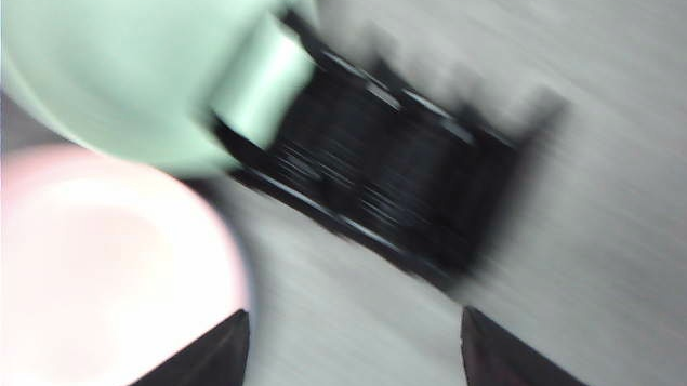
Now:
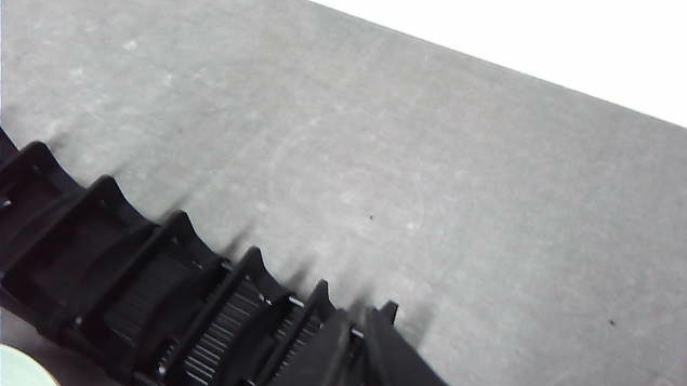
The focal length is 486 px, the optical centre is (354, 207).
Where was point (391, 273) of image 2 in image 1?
[535, 75]
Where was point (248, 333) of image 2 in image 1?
[385, 139]
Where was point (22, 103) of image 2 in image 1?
out of view
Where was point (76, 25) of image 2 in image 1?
out of view
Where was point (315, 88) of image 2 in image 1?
out of view
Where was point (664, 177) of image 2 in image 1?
out of view
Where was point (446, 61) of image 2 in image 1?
out of view
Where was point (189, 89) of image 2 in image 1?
out of view
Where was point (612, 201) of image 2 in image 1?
out of view
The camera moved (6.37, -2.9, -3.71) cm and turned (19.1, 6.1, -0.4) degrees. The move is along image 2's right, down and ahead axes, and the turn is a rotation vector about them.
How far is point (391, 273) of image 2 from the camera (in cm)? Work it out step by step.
In image 1: (535, 75)
Lens distortion: small
Without the rotation = (535, 75) rotated by (-19.1, -6.1, 0.4) degrees = (473, 243)
Disparity in x = 473 - 391 = 82 px
Pixels from centre = 473 - 354 = 119 px
Depth = (focal length × move right - pixels from centre × move ahead) / disparity = (486 × 6.37 - 119 × (-3.71)) / 82 = (3095.82 - (-441.49)) / 82 = 3537.31 / 82 = 43.1 cm
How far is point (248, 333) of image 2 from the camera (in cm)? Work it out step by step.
In image 1: (385, 139)
Lens distortion: small
Without the rotation = (385, 139) rotated by (-19.1, -6.1, 0.4) degrees = (333, 303)
Disparity in x = 333 - 248 = 85 px
Pixels from centre = 333 - 354 = -21 px
Depth = (focal length × move right - pixels from centre × move ahead) / disparity = (486 × 6.37 - (-21) × (-3.71)) / 85 = (3095.82 - 77.91) / 85 = 3017.91 / 85 = 35.5 cm
